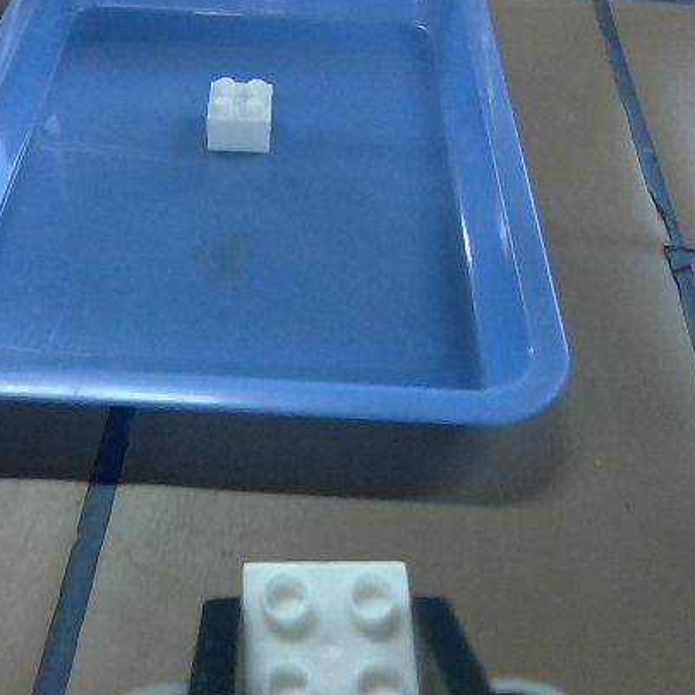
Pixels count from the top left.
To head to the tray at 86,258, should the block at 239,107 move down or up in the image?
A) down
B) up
A
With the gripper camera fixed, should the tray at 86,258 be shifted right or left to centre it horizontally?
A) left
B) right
B
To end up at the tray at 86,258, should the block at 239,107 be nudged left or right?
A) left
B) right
A
